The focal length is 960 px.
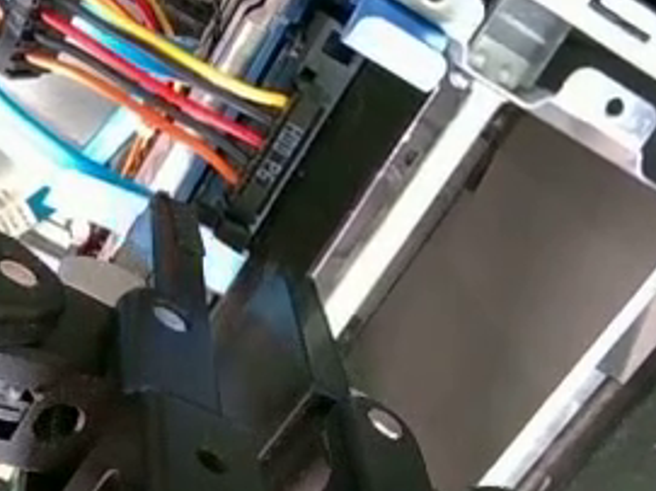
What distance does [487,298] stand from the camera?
269 mm

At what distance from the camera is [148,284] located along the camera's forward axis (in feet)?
0.43

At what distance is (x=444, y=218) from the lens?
32.9cm

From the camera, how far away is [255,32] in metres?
0.17

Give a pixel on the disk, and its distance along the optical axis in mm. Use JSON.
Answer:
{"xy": [330, 112], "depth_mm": 169}

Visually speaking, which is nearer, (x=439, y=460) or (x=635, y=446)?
(x=635, y=446)

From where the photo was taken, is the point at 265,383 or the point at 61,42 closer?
the point at 265,383

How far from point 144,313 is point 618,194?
0.14 metres

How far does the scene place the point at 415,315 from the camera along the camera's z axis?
0.31 m

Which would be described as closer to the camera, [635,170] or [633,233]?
[635,170]

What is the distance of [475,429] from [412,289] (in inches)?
3.65

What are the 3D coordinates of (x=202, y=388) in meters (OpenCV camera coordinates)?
(-0.014, 0.016, 0.108)

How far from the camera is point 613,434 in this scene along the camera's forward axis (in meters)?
0.17

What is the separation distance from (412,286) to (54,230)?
12.1cm

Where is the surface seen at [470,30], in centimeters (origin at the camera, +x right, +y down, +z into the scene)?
(2.2, -3.4, 16.4)

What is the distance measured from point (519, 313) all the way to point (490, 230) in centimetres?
4.8

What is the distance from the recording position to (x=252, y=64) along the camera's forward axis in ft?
0.57

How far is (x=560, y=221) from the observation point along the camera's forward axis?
0.25 m
